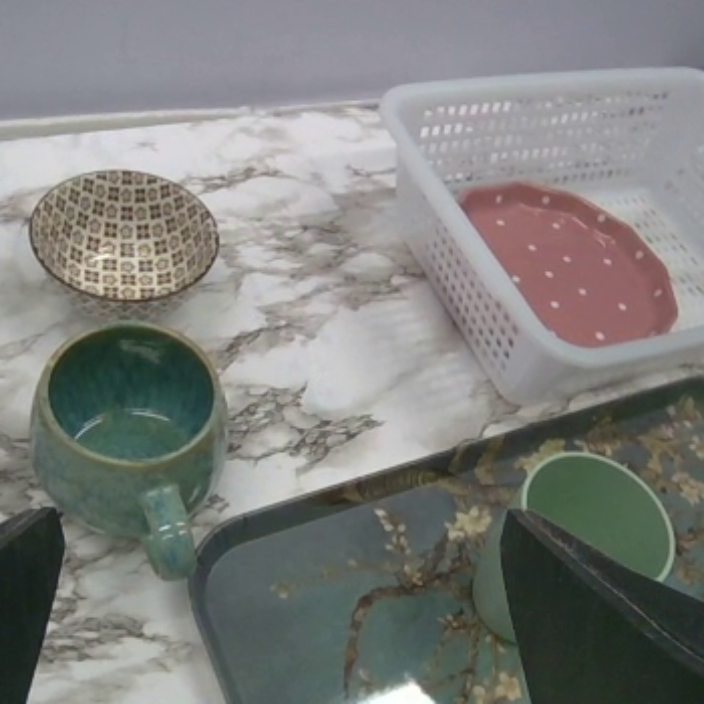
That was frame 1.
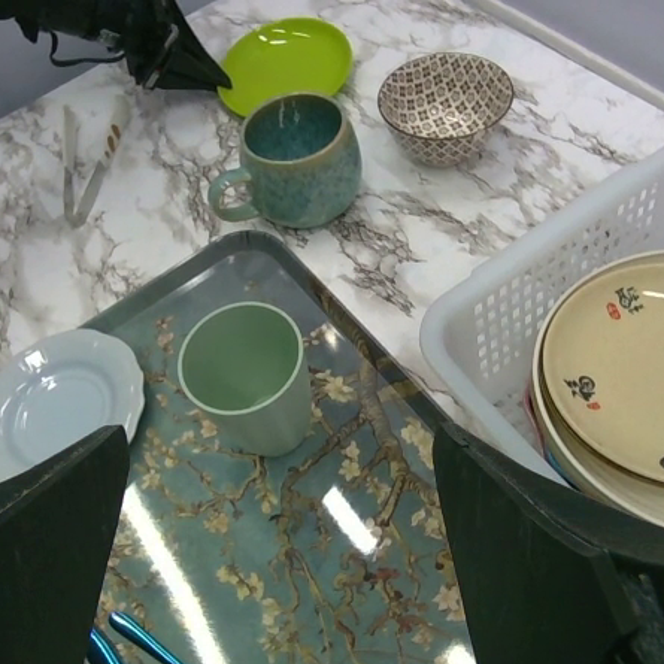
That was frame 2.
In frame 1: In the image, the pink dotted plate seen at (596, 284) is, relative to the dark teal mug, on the right.
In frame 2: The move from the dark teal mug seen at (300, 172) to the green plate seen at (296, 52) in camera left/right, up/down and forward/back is 0.01m to the left, 0.20m up and 0.19m forward.
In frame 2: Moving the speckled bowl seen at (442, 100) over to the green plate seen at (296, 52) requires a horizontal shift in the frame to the left.
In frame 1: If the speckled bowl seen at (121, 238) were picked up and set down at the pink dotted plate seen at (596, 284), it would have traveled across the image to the right.
